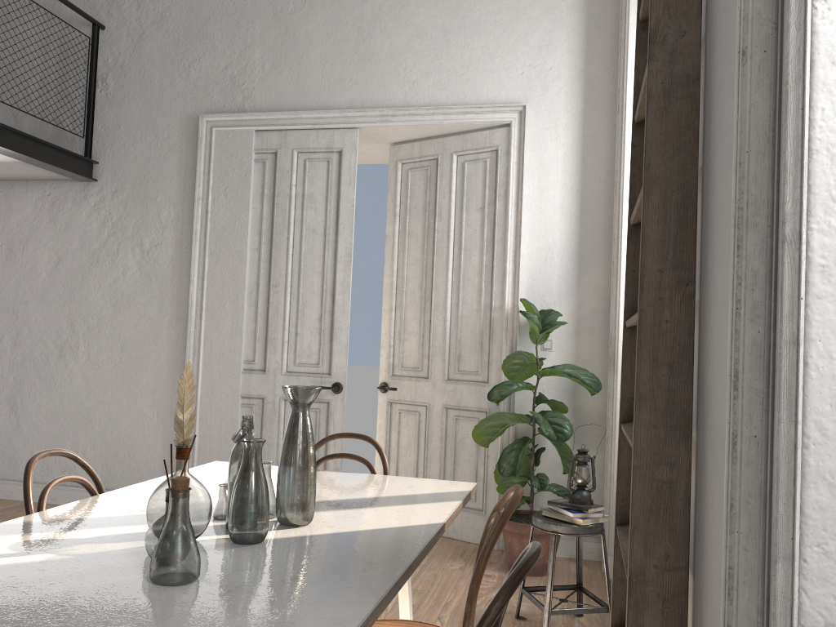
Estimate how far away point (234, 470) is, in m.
1.92
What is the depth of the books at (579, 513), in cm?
338.0
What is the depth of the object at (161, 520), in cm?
163.4
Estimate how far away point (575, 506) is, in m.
3.37
